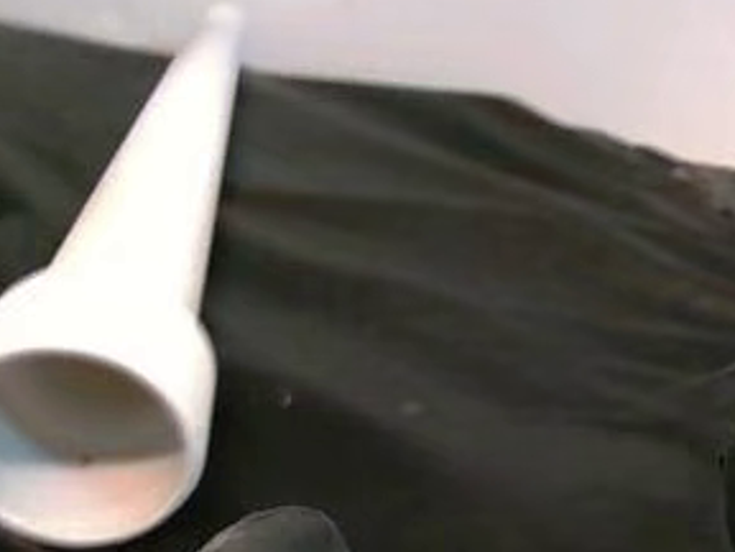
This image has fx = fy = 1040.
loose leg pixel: (111, 323)
